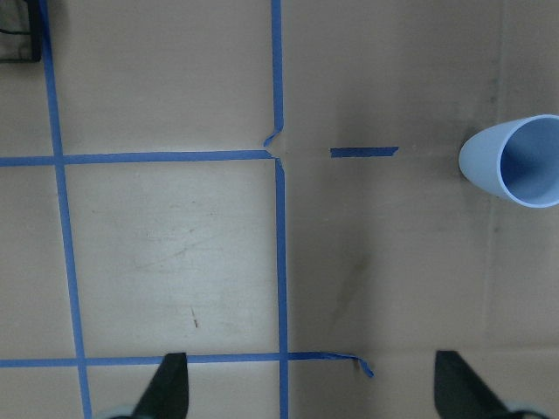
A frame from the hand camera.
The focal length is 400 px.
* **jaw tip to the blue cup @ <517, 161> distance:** 37 cm
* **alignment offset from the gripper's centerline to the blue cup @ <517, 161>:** 24 cm right, 8 cm up
